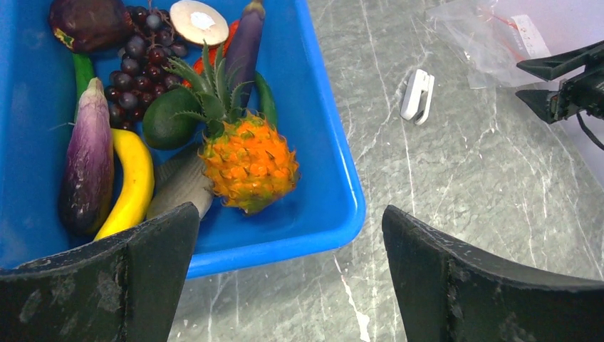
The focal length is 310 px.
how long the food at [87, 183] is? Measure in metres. 0.151
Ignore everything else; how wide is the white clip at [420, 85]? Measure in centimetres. 4.4
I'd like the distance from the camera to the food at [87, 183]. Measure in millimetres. 299
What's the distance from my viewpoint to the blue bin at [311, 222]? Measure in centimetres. 37.0
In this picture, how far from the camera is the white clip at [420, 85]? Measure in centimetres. 52.8
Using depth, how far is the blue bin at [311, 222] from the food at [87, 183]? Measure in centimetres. 23.9
